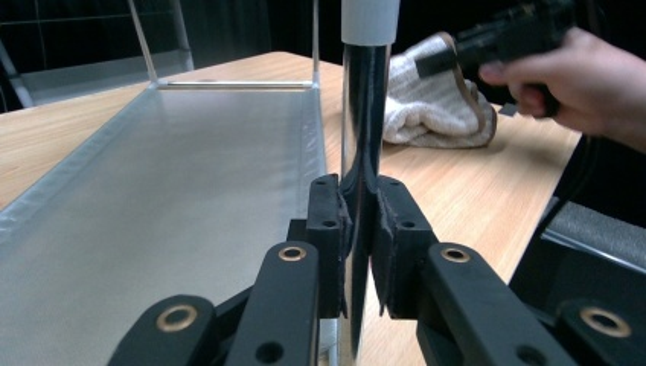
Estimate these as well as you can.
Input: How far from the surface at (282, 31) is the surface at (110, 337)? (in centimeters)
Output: approx 151 cm
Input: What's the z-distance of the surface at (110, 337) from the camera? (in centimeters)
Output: About 19 cm from the camera.
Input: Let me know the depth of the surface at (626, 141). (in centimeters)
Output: About 31 cm.
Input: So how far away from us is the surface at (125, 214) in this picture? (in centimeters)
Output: About 28 cm.
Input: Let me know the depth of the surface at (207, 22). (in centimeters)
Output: Maybe 206 cm.
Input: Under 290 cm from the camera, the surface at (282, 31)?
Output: yep
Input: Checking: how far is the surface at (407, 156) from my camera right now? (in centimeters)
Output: 37 cm or so.
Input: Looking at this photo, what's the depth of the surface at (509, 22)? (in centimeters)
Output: About 30 cm.
